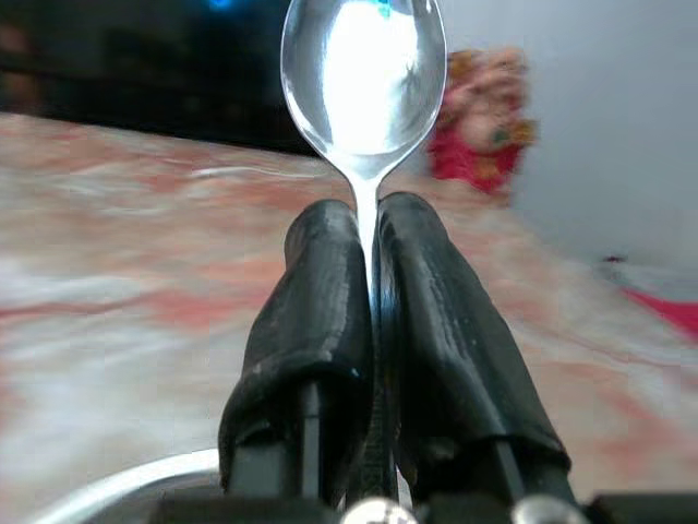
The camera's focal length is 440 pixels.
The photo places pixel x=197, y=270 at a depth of 336 millimeters.
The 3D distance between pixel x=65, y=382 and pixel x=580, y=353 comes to 338 millimeters.
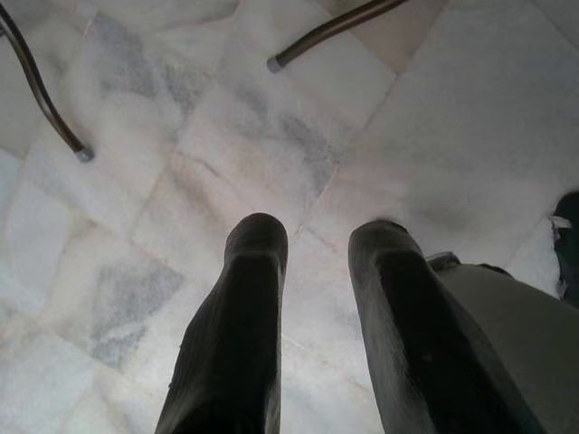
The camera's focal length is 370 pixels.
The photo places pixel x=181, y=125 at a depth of 662 millimeters.
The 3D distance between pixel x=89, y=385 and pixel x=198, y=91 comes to 611 millimeters.
